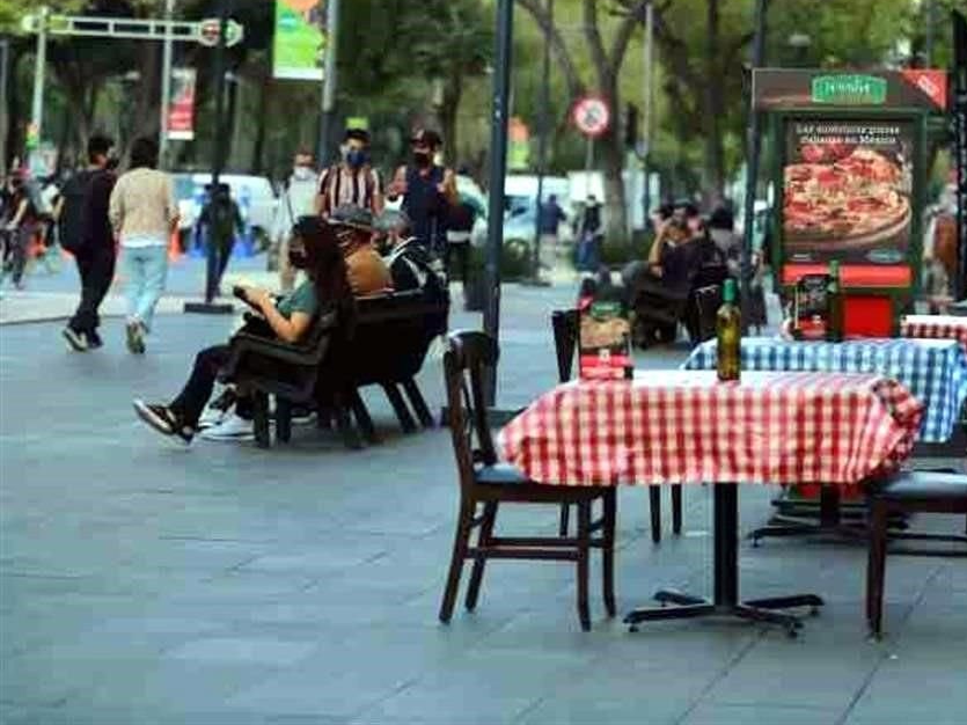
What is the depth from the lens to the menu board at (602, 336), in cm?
902.3
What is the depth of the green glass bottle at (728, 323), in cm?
917.2
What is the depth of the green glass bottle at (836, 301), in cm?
1153.9
